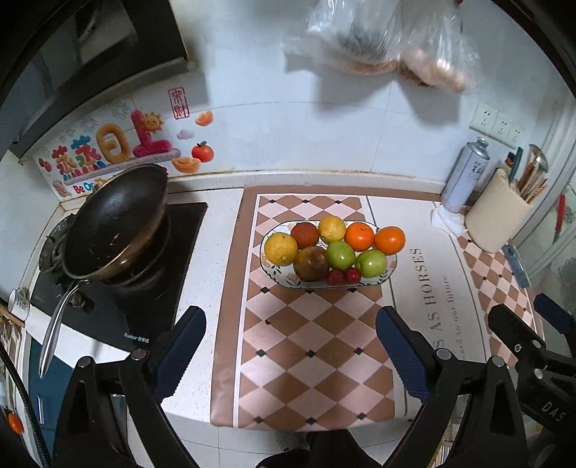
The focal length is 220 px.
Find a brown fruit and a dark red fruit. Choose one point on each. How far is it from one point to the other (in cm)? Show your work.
Brown fruit: pixel (310, 264), depth ~ 37.1 cm
Dark red fruit: pixel (305, 235), depth ~ 42.1 cm
Offset across the image ~ 5.1 cm
Depth offset = 42.1 - 37.1 = 5.0 cm
Distance = sqrt(offset across the image**2 + depth offset**2) = sqrt(5.1**2 + 5.0**2) = 7.1 cm
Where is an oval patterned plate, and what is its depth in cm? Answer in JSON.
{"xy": [391, 265], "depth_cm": 41.2}
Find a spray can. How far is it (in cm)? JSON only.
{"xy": [464, 176], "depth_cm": 44.1}
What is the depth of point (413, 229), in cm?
49.9
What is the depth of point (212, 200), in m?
0.565
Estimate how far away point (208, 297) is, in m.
0.404
